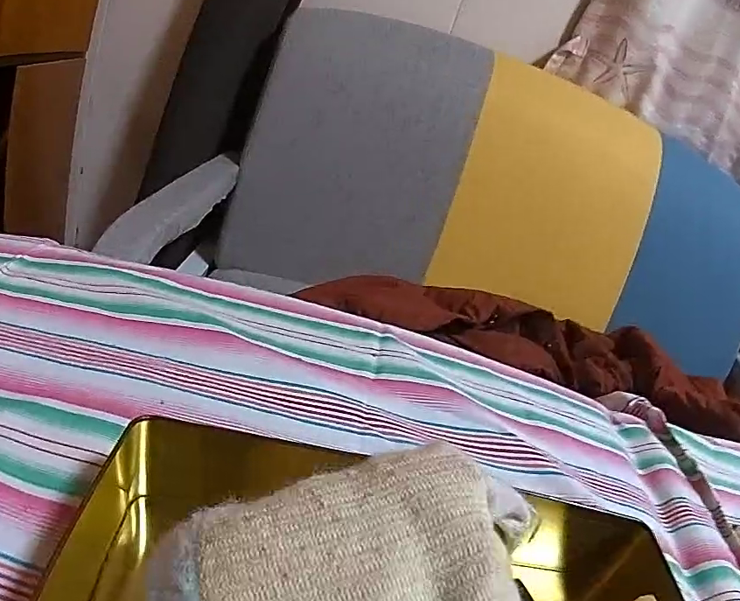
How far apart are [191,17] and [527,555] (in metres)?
1.233

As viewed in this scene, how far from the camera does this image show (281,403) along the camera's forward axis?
0.327 m

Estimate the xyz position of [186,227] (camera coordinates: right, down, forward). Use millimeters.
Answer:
(-237, -106, 683)

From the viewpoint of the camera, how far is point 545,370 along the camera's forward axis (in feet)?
2.242

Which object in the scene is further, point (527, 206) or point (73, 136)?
point (73, 136)

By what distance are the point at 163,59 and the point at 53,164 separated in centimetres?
34.1

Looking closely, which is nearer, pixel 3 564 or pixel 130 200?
pixel 3 564

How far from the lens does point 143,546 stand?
0.683 feet

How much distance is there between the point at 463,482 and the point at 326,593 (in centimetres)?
3.4

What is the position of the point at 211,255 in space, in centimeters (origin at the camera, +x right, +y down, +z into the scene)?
(-29.4, -9.2, 98.5)

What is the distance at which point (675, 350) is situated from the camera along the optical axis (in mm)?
1003

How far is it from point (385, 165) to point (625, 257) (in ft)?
1.576

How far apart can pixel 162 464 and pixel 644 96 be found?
4.006 feet

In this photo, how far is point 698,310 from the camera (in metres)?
0.992

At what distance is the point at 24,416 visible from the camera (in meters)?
0.252

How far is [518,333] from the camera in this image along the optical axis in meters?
0.716

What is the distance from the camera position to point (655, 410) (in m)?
0.494

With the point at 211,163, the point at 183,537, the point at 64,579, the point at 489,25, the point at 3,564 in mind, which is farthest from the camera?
the point at 489,25

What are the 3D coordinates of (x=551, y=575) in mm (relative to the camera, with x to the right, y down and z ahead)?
(103, 145, 256)

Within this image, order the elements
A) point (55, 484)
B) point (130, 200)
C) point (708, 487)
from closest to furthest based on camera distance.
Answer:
point (55, 484), point (708, 487), point (130, 200)

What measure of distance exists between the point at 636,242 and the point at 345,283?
1.942 ft

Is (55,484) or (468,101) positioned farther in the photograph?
(468,101)

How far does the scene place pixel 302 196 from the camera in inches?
36.96
